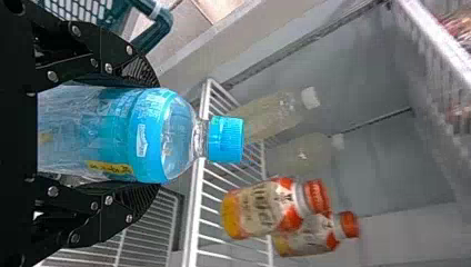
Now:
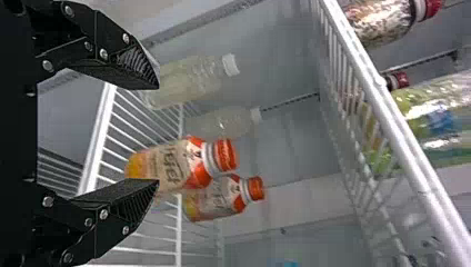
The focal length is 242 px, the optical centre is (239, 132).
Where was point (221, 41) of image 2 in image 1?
[296, 73]
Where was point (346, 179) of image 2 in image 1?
[463, 212]
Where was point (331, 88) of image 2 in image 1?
[434, 109]
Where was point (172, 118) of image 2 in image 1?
[254, 151]
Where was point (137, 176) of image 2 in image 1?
[232, 218]
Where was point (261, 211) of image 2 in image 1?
[354, 244]
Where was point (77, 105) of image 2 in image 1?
hidden
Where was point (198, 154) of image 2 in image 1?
[288, 196]
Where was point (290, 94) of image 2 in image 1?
[375, 112]
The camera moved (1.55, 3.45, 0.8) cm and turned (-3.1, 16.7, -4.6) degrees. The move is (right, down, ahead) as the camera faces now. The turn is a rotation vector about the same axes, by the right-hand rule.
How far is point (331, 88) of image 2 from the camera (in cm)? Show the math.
Same point in image 1: (434, 109)
Lens distortion: small
Without the rotation = (434, 109) rotated by (3.1, -16.7, 4.6) degrees = (340, 111)
Disparity in y = 111 - 88 = 23 px
Pixels from centre = 111 - 132 = -21 px
Depth = (focal length * move down - pixels from centre * move ahead) / disparity = (242 * 3.45 - (-21) * 0.8) / 23 = (834.9 - (-16.8)) / 23 = 851.7 / 23 = 37.0 cm
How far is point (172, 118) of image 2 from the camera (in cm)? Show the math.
Same point in image 1: (254, 151)
Lens distortion: small
Without the rotation = (254, 151) rotated by (3.1, -16.7, 4.6) degrees = (181, 136)
Disparity in y = 136 - 118 = 18 px
Pixels from centre = 136 - 132 = 4 px
Depth = (focal length * move down - pixels from centre * move ahead) / disparity = (242 * 3.45 - 4 * 0.8) / 18 = (834.9 - 3.2) / 18 = 831.7 / 18 = 46.2 cm
